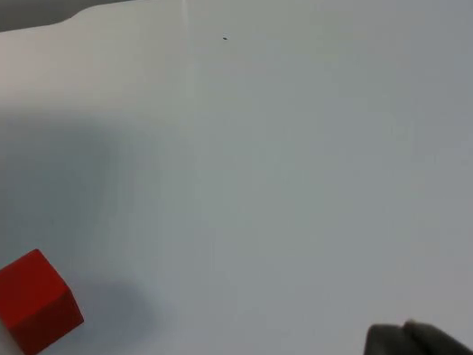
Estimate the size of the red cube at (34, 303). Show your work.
Actual span ≈ 6.8 cm
Edges: (9, 266), (58, 338)
Apparent span = √((58 − 9)² + (338 − 266)²) = 87 px
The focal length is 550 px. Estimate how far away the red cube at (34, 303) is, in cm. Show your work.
Distance from the camera = focal length × actual span / apparent span = 550 × 6.8 / 87 = 43.0 cm
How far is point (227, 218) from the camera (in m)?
0.498
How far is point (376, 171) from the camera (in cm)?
52.2
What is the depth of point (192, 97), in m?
0.607
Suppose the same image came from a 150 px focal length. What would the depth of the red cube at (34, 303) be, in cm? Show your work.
Distance from the camera = focal length × actual span / apparent span = 150 × 6.8 / 87 = 11.7 cm
